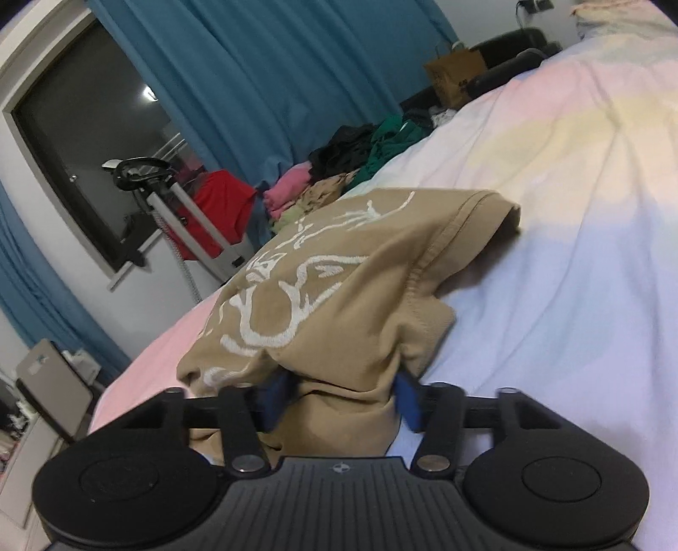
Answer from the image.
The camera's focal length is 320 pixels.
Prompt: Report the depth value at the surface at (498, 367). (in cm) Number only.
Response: 13.0

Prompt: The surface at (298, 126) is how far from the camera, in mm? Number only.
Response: 1383

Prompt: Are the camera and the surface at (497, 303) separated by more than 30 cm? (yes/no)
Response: No.

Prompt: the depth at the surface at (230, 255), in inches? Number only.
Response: 46.5

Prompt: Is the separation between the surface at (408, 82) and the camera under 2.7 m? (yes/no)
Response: Yes.

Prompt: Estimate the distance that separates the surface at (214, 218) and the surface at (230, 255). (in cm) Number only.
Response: 15.7

